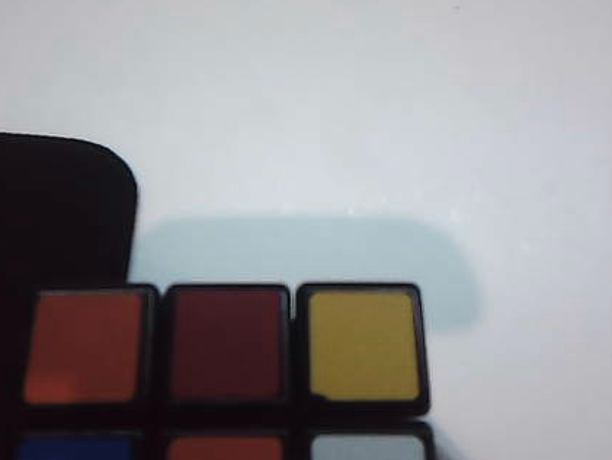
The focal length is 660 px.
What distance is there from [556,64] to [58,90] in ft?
0.44

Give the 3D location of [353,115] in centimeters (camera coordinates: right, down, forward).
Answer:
(1.3, -3.0, 17.2)

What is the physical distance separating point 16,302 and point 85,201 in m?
0.03

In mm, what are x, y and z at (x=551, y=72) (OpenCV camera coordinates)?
(66, -43, 178)

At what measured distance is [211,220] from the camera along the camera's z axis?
6.35 inches

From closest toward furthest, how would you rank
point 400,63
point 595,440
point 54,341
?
point 54,341
point 595,440
point 400,63

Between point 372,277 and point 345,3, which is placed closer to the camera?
point 372,277

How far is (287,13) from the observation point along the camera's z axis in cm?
18.1

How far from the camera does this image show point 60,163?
0.528 ft

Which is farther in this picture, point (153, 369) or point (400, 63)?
point (400, 63)

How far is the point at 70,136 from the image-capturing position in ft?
0.55

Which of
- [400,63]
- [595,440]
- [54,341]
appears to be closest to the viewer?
[54,341]

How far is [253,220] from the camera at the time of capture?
162 mm

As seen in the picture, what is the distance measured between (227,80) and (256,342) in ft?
0.32

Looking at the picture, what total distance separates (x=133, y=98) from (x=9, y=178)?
36 millimetres

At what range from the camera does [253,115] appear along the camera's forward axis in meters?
0.17

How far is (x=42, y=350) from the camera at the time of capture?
93 mm

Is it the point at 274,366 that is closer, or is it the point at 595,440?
the point at 274,366

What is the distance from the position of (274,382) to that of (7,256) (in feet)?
0.29

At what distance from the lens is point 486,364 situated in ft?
0.50

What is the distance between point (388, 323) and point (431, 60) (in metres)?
0.10

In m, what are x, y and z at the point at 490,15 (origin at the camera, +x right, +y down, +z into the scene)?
(0.052, -0.060, 0.184)

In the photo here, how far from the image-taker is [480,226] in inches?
6.44
